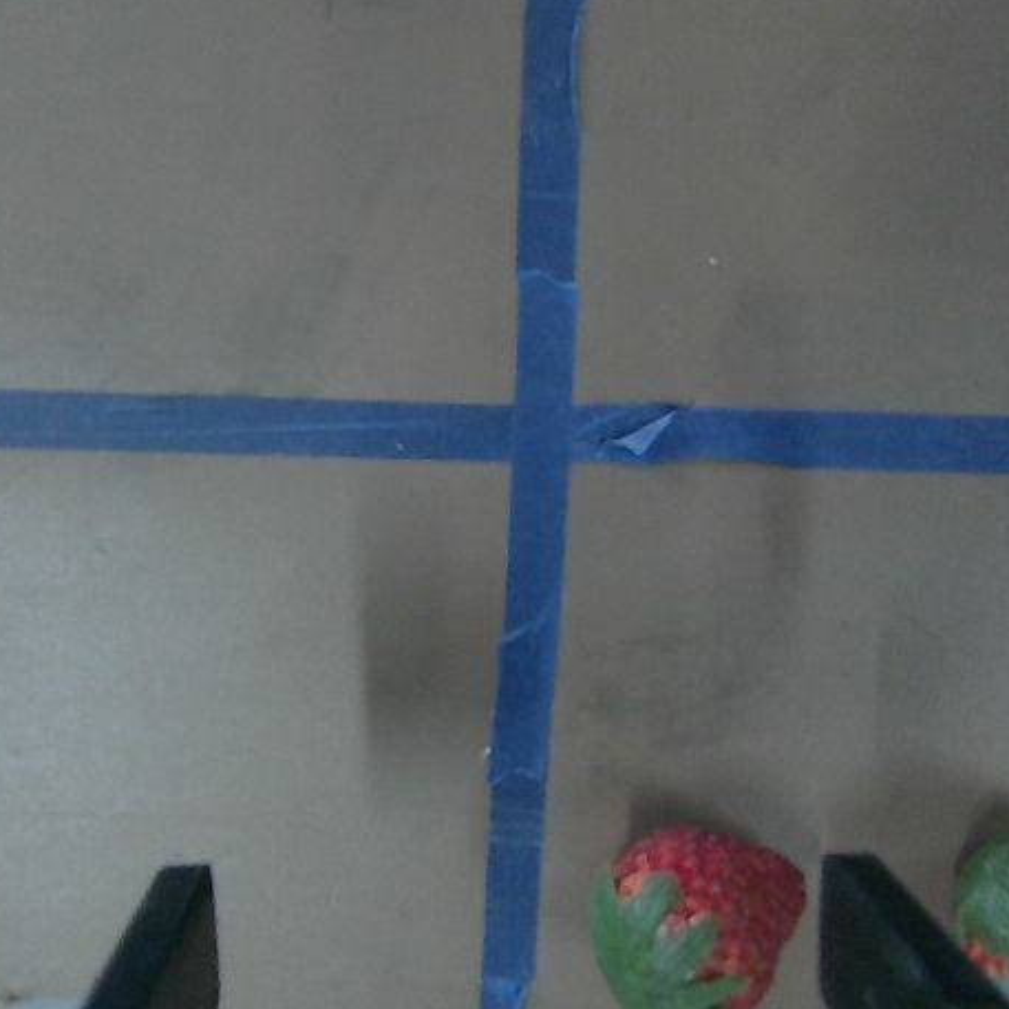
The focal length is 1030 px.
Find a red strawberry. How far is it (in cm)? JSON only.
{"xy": [698, 910], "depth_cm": 16.0}
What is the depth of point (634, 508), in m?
0.176
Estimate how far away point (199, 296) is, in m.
0.171
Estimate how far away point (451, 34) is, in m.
0.164
